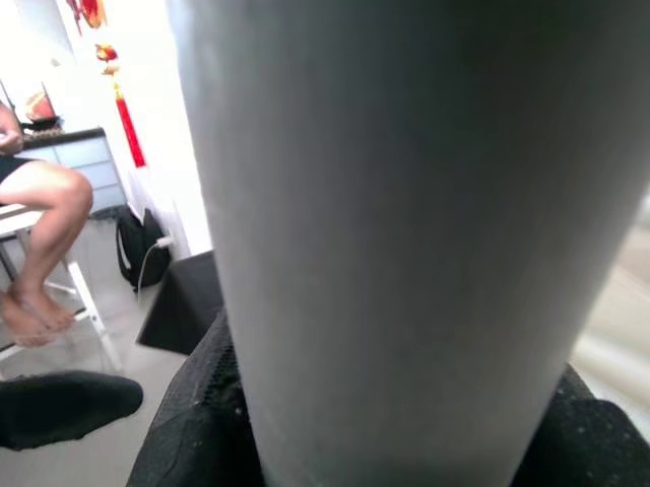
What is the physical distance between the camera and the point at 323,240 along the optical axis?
0.168ft

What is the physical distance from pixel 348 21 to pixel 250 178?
0.84 inches

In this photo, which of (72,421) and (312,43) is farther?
(72,421)

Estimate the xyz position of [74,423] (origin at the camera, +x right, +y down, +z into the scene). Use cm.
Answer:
(-10.7, 7.9, 17.8)

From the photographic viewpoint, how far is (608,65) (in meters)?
0.04

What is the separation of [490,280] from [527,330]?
0.42 inches

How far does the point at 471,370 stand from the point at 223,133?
0.04 meters

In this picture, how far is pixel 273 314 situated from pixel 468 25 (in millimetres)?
42

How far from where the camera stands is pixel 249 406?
0.06m

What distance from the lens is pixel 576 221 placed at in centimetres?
5.0

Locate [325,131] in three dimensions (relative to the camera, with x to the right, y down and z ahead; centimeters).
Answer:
(0.0, -1.3, 4.7)

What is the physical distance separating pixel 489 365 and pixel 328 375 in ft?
0.07

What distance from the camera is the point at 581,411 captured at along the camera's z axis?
6.4 centimetres

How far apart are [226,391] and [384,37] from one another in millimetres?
53

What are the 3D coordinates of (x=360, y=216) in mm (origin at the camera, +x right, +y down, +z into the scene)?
(4, -3, 49)

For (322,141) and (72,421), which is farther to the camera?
(72,421)

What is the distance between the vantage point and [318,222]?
51 millimetres

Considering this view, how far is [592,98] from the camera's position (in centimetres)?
4.6

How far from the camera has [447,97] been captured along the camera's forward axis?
0.149 feet

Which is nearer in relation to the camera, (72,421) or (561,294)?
(561,294)

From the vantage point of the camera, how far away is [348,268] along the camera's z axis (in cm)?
5.2
